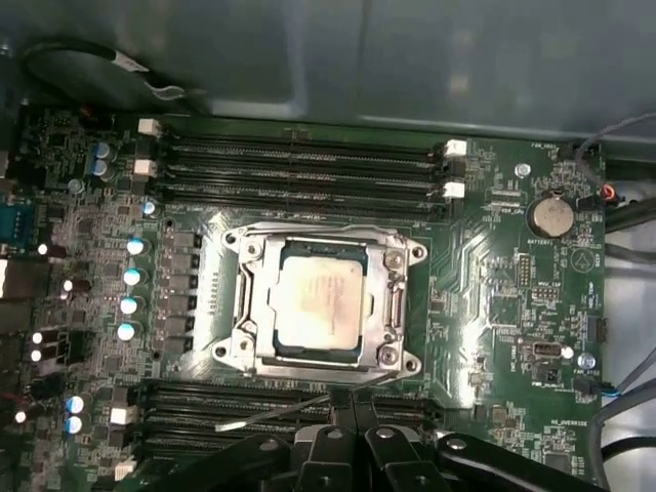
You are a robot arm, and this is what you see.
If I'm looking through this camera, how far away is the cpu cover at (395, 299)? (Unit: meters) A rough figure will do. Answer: Looks like 0.20 m.
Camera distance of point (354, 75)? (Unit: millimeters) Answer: The camera is 164 mm from point (354, 75).
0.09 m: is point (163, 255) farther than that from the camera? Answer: yes
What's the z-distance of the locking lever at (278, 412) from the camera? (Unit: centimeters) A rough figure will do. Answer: About 20 cm from the camera.
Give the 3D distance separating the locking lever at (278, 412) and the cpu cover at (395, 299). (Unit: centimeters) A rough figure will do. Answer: About 8 cm, straight-line.
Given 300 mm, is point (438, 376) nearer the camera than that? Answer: yes
